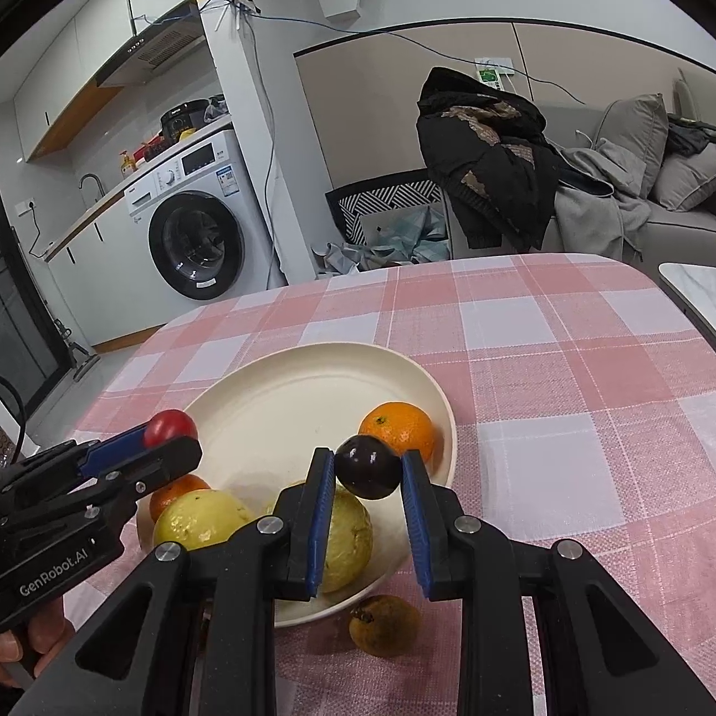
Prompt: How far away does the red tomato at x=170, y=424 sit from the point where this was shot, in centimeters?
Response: Close to 14.4 cm.

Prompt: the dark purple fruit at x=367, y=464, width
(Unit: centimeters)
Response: Probably around 2.4 cm.

